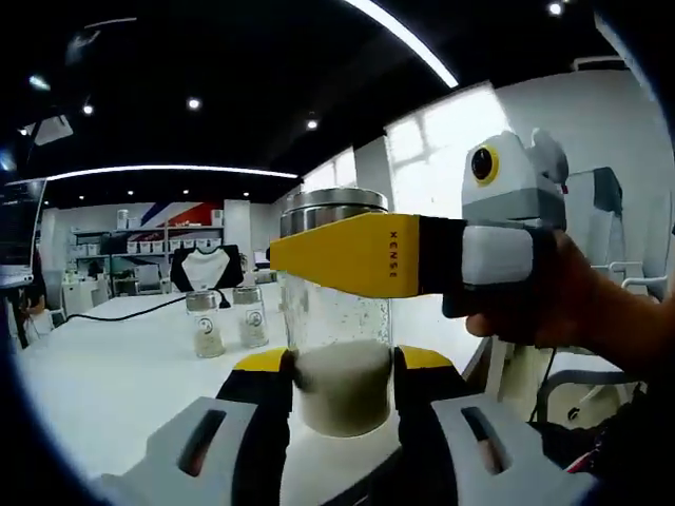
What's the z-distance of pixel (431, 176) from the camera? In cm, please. 238.4 cm
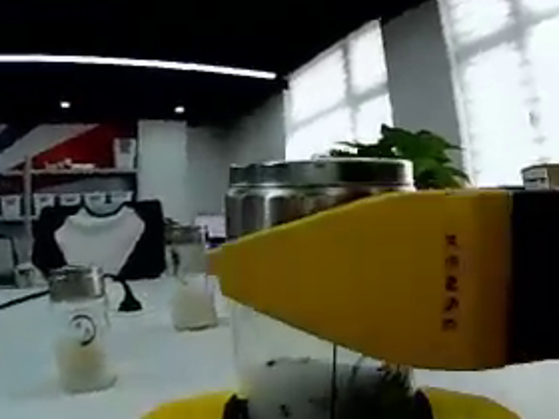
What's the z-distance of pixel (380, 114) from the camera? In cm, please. 337.6 cm
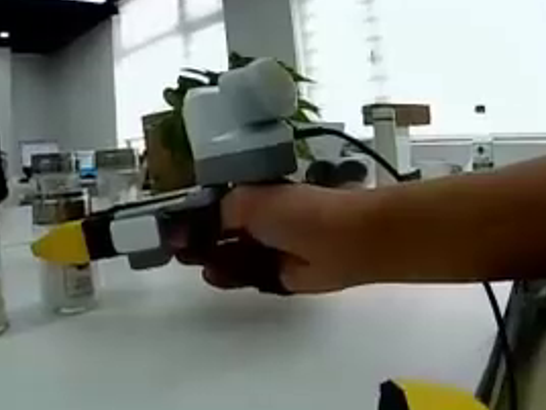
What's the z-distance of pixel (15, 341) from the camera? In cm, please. 21.7 cm
